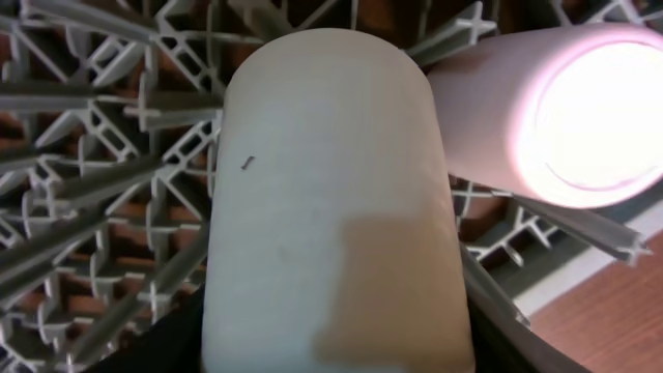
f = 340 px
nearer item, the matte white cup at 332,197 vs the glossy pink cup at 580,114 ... the matte white cup
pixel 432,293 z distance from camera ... 7.2cm
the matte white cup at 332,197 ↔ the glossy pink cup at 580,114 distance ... 8.1cm
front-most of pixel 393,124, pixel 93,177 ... pixel 393,124
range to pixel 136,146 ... 20.1cm
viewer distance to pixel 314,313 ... 6.6cm
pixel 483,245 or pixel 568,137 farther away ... pixel 483,245
